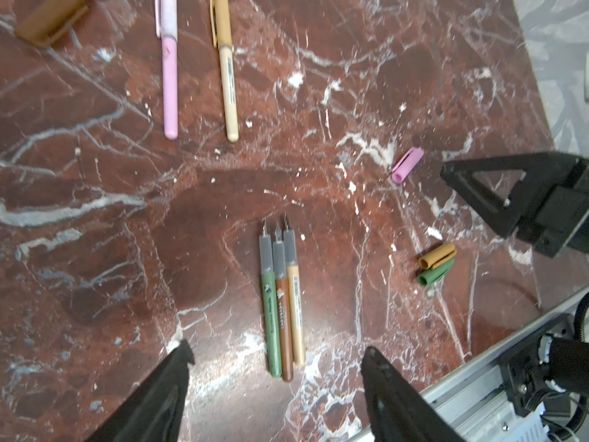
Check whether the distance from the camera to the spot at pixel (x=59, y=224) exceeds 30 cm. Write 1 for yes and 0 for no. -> 0
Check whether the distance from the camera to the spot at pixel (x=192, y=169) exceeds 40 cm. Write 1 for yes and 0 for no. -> 0
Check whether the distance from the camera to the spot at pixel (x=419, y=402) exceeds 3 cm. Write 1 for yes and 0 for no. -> 1
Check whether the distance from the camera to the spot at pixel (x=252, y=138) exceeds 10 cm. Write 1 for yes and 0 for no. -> 1
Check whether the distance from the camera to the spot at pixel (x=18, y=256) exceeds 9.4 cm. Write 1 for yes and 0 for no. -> 1
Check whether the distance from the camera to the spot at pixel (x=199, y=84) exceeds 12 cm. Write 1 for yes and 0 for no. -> 1
